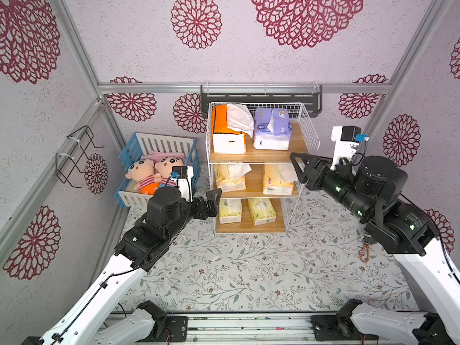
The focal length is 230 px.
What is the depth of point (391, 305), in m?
0.803
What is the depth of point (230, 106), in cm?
70.9
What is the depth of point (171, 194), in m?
0.496
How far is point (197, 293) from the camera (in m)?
0.831
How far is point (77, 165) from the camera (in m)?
0.791
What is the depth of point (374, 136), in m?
1.108
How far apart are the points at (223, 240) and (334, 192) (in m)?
0.588
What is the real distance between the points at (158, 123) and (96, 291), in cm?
83.4
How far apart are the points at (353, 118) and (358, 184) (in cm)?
82.9
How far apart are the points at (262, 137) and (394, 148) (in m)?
0.664
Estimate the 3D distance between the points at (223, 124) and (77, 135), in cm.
53.7
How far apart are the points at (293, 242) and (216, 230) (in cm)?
32.3
